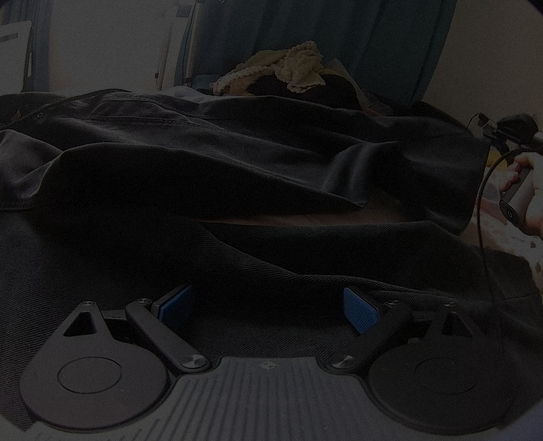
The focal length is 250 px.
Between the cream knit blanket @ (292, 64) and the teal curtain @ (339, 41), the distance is 50.9 cm.
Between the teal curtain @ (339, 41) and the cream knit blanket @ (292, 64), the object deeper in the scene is the teal curtain.
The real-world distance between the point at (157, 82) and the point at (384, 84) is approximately 143.1 cm.
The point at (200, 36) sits 103.7 cm from the camera.
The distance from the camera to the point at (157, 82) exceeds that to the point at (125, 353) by 96.4 cm.
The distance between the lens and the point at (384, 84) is 141.8 cm.
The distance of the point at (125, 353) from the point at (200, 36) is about 147.3 cm.
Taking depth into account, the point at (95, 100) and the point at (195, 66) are 114.5 cm apart.
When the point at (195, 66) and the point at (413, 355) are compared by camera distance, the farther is the point at (195, 66).
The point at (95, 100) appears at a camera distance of 26.5 cm.
